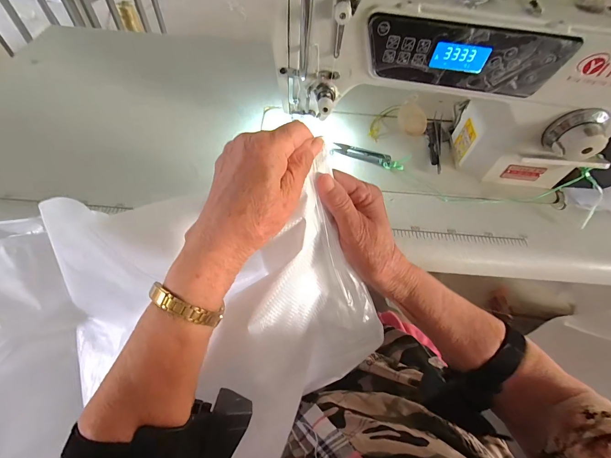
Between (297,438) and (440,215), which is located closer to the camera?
(297,438)

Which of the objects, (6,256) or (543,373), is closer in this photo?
(543,373)

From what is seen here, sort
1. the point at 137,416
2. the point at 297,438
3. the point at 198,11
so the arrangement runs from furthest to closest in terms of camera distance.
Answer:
the point at 198,11, the point at 297,438, the point at 137,416

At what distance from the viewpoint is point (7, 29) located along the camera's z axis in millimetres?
1443

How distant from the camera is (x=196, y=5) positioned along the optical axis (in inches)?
79.66

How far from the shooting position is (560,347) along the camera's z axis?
59.6 cm

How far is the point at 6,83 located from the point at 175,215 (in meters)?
0.56

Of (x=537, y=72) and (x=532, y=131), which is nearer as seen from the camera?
(x=537, y=72)

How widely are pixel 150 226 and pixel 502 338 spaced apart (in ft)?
1.08

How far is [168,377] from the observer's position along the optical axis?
19.1 cm

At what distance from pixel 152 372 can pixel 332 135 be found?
411 millimetres

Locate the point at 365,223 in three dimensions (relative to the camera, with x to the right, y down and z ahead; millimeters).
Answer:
(51, -4, 254)

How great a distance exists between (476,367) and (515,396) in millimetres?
37

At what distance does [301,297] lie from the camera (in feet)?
0.92

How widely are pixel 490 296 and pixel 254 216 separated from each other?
107.3cm

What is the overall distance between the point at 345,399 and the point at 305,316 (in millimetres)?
175

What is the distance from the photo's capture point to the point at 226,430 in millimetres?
225

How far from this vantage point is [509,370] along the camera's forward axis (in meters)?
0.27

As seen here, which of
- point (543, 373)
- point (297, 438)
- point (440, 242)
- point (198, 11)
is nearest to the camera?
point (543, 373)

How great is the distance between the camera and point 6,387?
43.4 cm

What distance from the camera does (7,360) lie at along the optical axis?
1.431 feet

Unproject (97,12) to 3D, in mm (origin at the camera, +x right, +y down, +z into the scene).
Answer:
(-917, -957, 1314)

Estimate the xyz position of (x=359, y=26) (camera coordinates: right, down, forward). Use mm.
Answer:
(54, -204, 300)
